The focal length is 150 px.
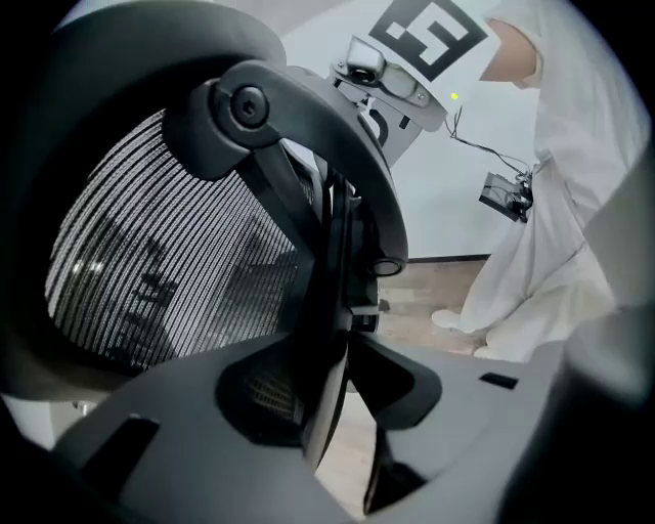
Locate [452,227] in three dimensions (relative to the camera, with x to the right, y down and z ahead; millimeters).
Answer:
(721, -190, 742)

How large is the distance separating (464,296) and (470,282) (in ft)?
0.340

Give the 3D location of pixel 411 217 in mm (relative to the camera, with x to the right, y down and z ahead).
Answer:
(480, -247, 806)

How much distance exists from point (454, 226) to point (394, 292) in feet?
1.873

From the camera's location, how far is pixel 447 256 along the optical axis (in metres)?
0.895

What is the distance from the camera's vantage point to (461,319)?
0.706 metres

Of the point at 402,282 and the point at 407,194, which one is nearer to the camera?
the point at 407,194

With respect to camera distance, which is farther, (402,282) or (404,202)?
(402,282)

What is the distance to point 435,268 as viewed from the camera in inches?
37.37

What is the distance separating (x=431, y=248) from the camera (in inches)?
35.49

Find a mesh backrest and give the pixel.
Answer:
(153, 257)

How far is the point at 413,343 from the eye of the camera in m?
0.795

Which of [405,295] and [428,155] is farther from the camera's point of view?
[405,295]

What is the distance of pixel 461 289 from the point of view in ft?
2.629

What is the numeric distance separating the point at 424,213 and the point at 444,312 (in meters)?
0.607

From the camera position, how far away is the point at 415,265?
103.5cm

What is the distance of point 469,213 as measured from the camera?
0.641m

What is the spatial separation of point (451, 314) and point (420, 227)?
0.565m
